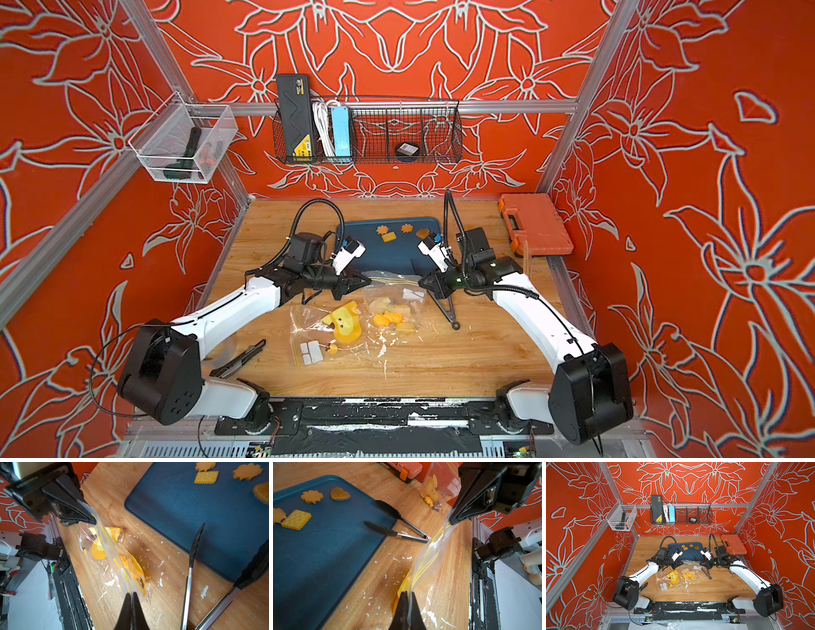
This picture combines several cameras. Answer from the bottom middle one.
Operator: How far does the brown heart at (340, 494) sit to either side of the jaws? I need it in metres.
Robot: Left by 0.212 metres.
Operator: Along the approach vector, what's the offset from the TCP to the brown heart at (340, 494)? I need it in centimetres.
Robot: 26.0 centimetres.
